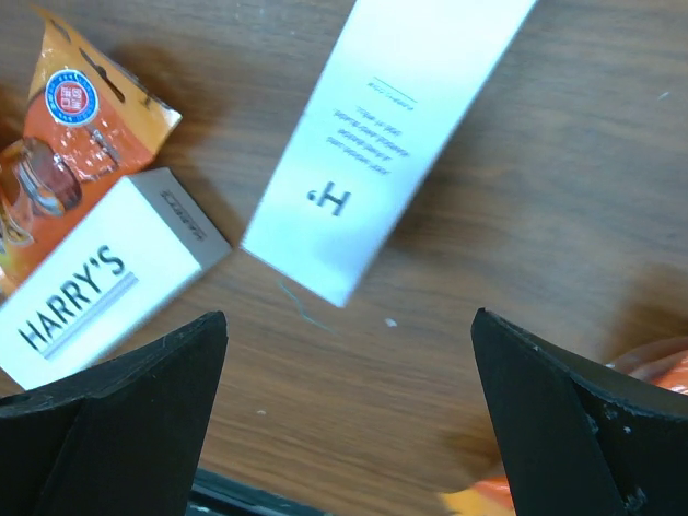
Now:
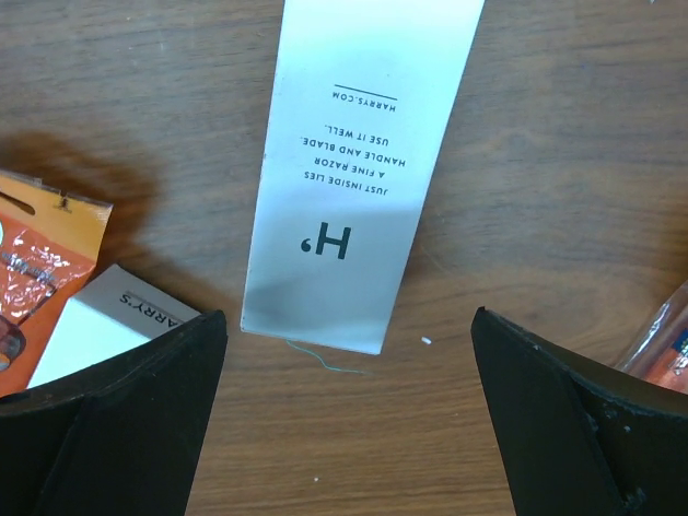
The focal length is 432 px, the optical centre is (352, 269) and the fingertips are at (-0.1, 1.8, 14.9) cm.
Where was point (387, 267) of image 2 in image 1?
[368, 234]
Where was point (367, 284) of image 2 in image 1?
[348, 244]
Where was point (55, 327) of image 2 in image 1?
[105, 195]
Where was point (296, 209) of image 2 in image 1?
[313, 164]
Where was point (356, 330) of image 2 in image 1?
[328, 280]
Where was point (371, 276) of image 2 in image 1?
[353, 238]
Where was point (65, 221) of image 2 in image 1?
[143, 115]
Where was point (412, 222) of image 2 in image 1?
[398, 204]
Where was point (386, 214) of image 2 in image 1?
[380, 191]
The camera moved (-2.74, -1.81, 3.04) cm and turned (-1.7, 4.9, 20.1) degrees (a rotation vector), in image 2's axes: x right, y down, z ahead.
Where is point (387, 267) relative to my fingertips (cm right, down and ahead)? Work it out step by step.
Same point in image 1: (368, 234)
Lens distortion: small
With the camera's turn undone = (368, 234) rotated by (1.7, -4.9, -20.1) degrees = (316, 224)
Parallax in x = 316 - 387 = -71 px
Pixels from centre = 316 - 352 = -36 px
Depth = (focal length · move right - pixels from centre · move ahead) / parallax = (432 · (-2.74) - (-36) · 3.04) / (-71) = (-1183.68 - (-109.44)) / (-71) = -1074.24 / (-71) = 15.1 cm
Right of the camera = (x - centre x) · depth / focal length = (387 - 352) · 15.1 / 432 = 1.2 cm
Down from the camera = (y - centre y) · depth / focal length = (267 - 269) · 15.1 / 432 = -0.1 cm
Offset = (right, down, depth) - fingertips = (1.2, -0.1, 15.1) - (-0.1, 1.8, 14.9) = (1.3, -1.9, 0.2) cm
Between the fingers? no
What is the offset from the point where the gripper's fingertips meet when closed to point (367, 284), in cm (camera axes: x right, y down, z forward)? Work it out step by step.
Same point in image 1: (348, 244)
Lens distortion: small
With the camera's turn undone = (348, 244) rotated by (1.7, -4.9, -20.1) degrees = (301, 241)
Parallax in x = 301 - 367 = -66 px
Pixels from centre = 301 - 352 = -51 px
Depth = (focal length · move right - pixels from centre · move ahead) / parallax = (432 · (-2.74) - (-51) · 3.04) / (-66) = (-1183.68 - (-155.04)) / (-66) = -1028.64 / (-66) = 15.6 cm
Right of the camera = (x - centre x) · depth / focal length = (367 - 352) · 15.6 / 432 = 0.5 cm
Down from the camera = (y - centre y) · depth / focal length = (284 - 269) · 15.6 / 432 = 0.5 cm
Offset = (right, down, depth) - fingertips = (0.5, 0.5, 15.6) - (-0.1, 1.8, 14.9) = (0.6, -1.3, 0.7) cm
Between the fingers? maybe
